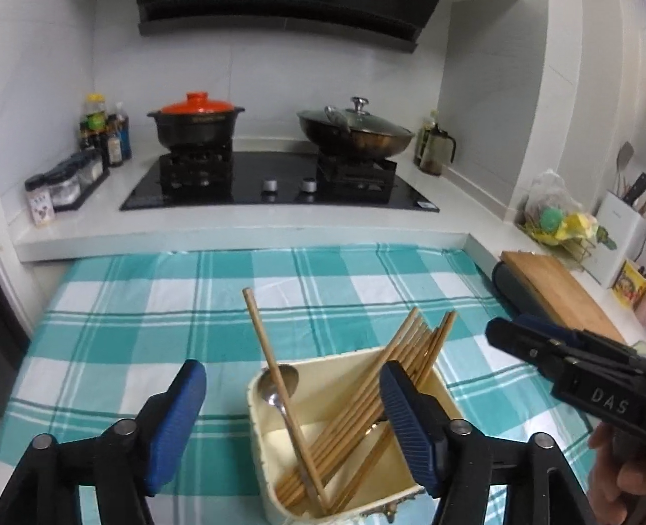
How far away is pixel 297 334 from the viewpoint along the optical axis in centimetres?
42.2

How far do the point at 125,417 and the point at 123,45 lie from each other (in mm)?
1066

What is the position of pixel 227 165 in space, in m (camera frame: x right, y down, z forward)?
(-0.233, -0.246, 0.725)

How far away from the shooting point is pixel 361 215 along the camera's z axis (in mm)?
652

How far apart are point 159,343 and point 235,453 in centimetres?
18.6

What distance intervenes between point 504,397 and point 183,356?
1.499 feet

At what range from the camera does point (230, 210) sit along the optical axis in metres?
0.59

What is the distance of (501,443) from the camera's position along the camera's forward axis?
0.243 ft

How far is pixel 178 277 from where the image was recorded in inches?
18.82

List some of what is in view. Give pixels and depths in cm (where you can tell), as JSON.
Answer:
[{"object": "teal-and-white checked tablecloth", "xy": [143, 325], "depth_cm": 38.4}, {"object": "cream rectangular plastic holder", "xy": [350, 513], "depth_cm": 14.1}, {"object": "chopstick-filled holder", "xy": [441, 397]}, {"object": "black glass hob", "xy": [278, 189]}, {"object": "teal-and-white checked cloth", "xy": [173, 335], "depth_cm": 38.1}, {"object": "steel spoon", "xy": [290, 380], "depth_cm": 23.4}]

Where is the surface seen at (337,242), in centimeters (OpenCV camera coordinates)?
(2.8, -3.9, 61.1)

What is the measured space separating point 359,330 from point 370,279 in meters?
0.13

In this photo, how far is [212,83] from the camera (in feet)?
2.77

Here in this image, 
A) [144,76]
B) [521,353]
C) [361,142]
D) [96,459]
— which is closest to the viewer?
[96,459]

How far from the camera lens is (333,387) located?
0.27m

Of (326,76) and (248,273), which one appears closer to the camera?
(248,273)

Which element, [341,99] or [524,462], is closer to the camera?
[524,462]

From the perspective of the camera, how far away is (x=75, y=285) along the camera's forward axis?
41.6 cm
